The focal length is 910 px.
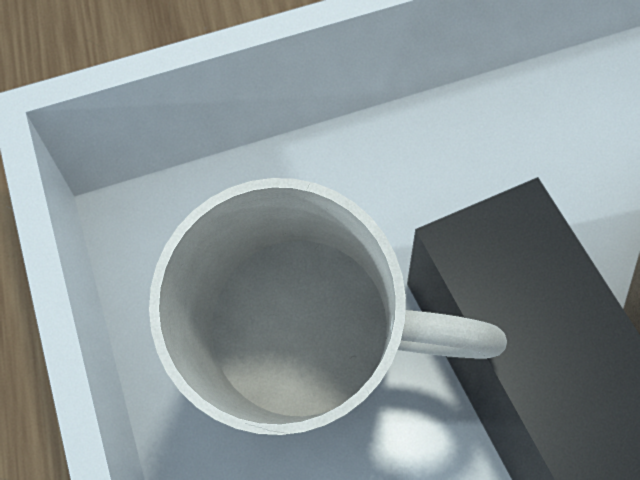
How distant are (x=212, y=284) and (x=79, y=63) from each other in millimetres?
180

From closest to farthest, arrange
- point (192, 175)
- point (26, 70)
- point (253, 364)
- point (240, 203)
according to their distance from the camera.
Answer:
point (240, 203) → point (253, 364) → point (192, 175) → point (26, 70)

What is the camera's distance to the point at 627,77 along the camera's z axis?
450mm

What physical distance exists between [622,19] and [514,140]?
8.6cm

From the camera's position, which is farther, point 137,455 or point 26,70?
point 26,70

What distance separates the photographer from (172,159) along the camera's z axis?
0.429m

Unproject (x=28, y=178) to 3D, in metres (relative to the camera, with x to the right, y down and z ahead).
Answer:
(-0.113, -0.024, 0.351)

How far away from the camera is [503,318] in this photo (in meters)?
0.338

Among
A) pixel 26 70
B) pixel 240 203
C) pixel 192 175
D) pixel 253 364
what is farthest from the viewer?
pixel 26 70

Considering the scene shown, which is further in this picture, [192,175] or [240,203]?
[192,175]

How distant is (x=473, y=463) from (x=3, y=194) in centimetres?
25.1

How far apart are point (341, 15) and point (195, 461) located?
0.196 metres

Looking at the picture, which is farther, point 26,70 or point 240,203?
point 26,70

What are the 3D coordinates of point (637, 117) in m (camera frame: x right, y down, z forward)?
(0.154, -0.059, 0.440)

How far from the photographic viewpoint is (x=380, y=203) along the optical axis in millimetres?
423

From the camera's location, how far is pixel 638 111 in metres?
0.441

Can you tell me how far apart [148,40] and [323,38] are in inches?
4.96

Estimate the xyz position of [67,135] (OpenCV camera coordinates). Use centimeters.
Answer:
(-10.8, -4.5, 38.7)

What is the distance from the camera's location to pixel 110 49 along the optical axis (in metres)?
0.470

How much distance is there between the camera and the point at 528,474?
0.341 m

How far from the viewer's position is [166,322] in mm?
280

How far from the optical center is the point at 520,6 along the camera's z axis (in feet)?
1.356

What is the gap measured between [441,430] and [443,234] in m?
0.085
